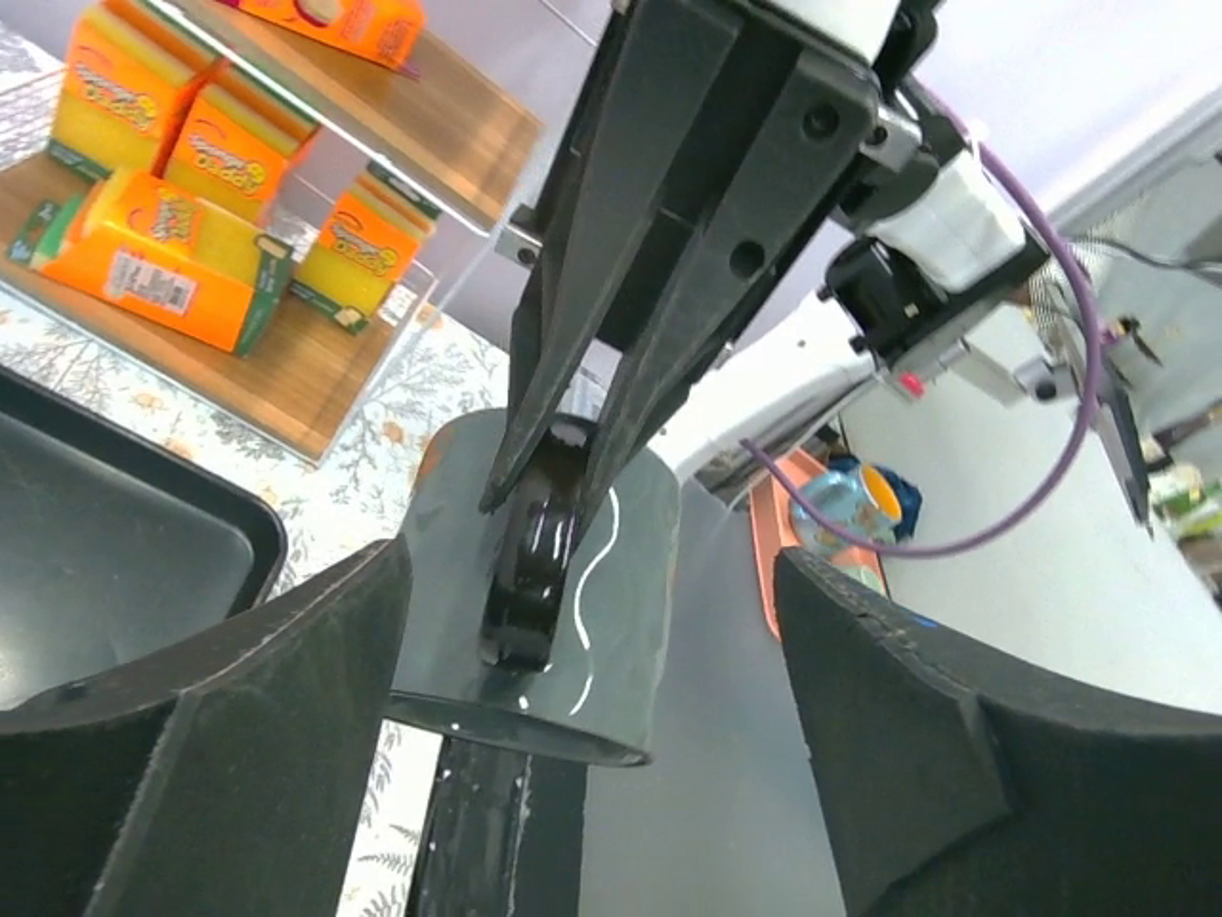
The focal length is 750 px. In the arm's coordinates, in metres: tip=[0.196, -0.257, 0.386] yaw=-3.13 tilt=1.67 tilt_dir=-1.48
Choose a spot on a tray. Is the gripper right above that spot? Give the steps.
Tray: at (134, 549)
Spot straight below the gripper: (538, 600)
Offset right in the image ≈ -0.086 m
Offset up in the image ≈ 0.199 m
Image right, in the arm's axes = (cos(yaw), sin(yaw)) = (cos(-3.13), sin(-3.13)) = (-1.000, -0.012)
Image up, in the arm's axes = (-sin(yaw), cos(yaw)) = (0.012, -1.000)
Move = offset right * image right + offset up * image up = -0.086 * (-1.000, -0.012) + 0.199 * (0.012, -1.000) = (0.088, -0.198) m
Target = tip + move = (0.196, -0.257) + (0.088, -0.198) = (0.284, -0.455) m
Distance to move = sqrt(0.088^2 + (-0.198)^2) = 0.217 m
Lined up (within 0.02 m)? 0.217 >= 0.02, so no
